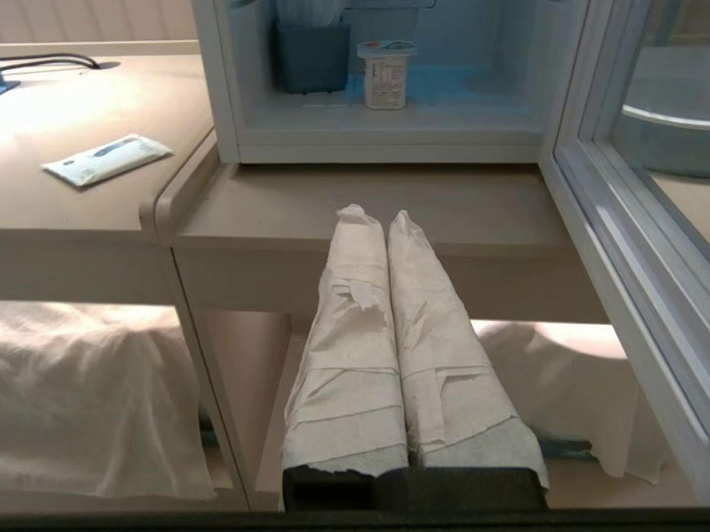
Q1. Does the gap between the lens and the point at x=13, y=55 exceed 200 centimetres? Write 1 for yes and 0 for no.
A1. 0

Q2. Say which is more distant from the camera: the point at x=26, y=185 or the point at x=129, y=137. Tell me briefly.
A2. My answer is the point at x=129, y=137.

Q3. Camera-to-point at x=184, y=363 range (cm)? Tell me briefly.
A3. About 75.3 centimetres.

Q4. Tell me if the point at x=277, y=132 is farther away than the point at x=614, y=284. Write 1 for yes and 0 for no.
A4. 1

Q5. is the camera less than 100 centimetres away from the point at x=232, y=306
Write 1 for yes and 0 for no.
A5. 1

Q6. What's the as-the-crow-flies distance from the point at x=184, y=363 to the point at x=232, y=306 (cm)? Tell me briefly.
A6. I'd say 29.7 centimetres.

